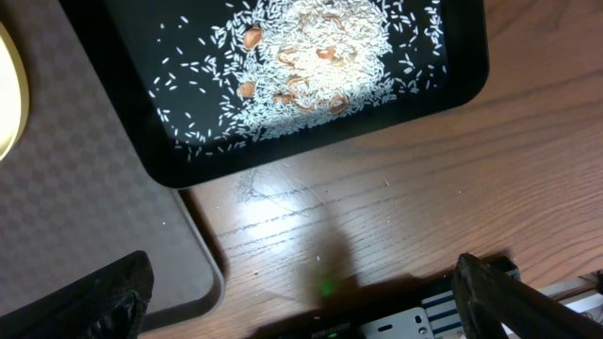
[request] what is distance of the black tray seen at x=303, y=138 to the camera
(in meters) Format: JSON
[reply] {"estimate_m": 0.265}
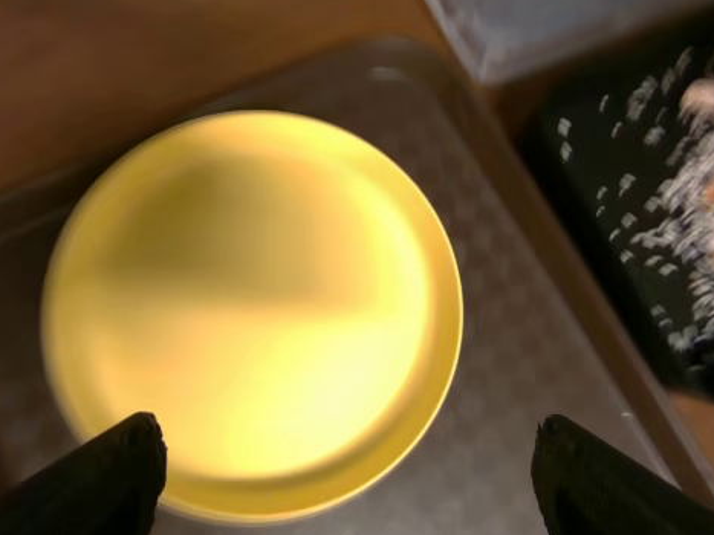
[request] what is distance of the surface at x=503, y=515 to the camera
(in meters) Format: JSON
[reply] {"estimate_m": 0.244}
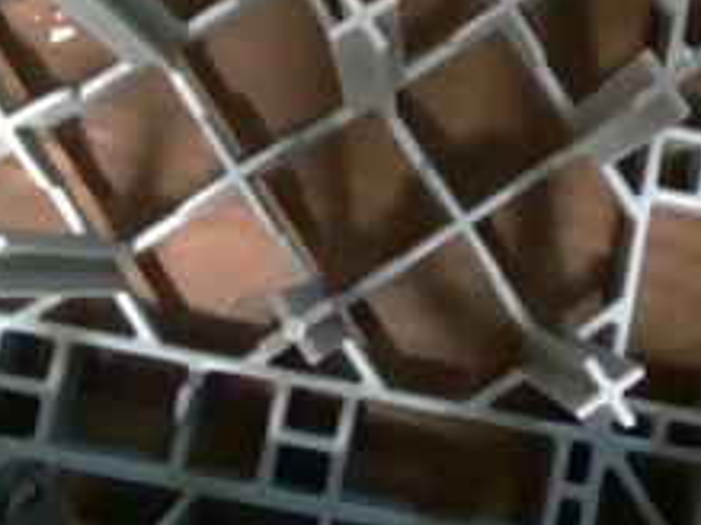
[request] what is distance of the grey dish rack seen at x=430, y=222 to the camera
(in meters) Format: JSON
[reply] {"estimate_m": 0.261}
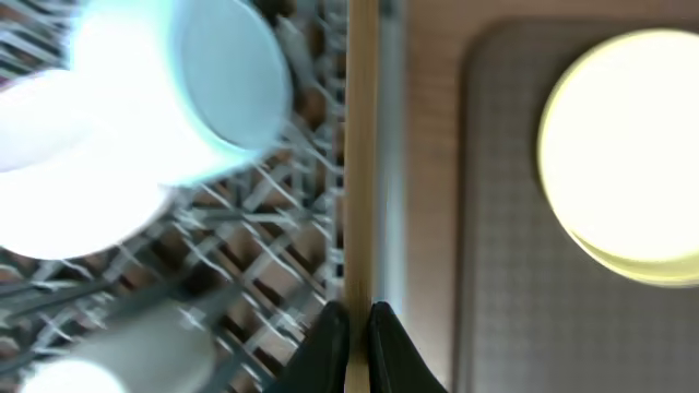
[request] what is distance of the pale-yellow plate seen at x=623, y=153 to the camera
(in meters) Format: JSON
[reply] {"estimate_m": 0.273}
